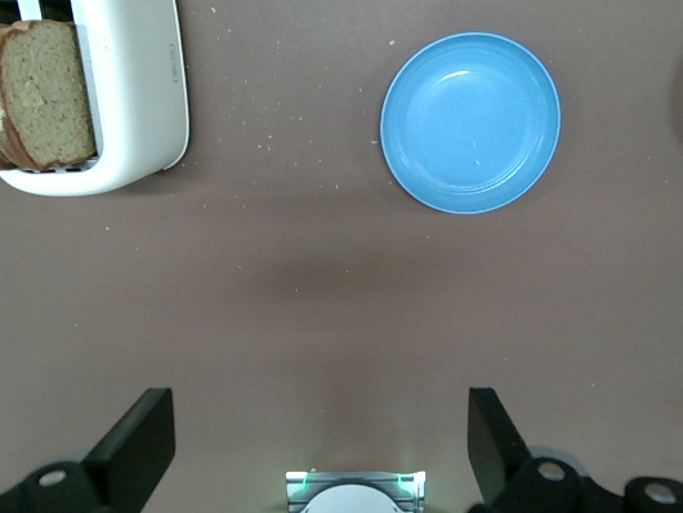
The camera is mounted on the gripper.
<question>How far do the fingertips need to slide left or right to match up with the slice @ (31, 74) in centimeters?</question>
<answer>left 22.4</answer>
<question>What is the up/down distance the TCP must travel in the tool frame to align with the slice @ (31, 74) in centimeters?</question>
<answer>up 14.2</answer>
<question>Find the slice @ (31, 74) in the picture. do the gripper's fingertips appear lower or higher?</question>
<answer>Lower.</answer>
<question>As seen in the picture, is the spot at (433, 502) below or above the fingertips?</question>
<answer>Below.</answer>
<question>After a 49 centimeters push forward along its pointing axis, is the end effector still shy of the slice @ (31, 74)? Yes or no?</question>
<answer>No.</answer>
